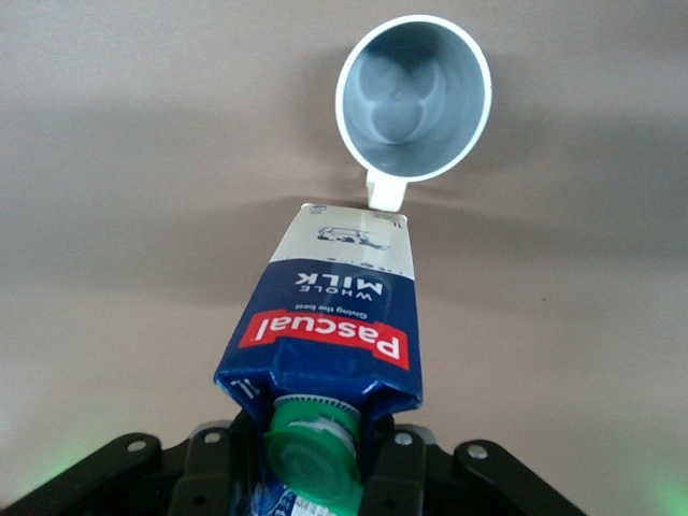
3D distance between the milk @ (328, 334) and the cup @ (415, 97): 0.226 metres
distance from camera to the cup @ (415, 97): 0.296 metres
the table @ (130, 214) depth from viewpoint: 0.345 metres
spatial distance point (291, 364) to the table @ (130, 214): 0.289 metres
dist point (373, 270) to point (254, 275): 0.219 metres
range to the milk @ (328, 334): 0.128 metres
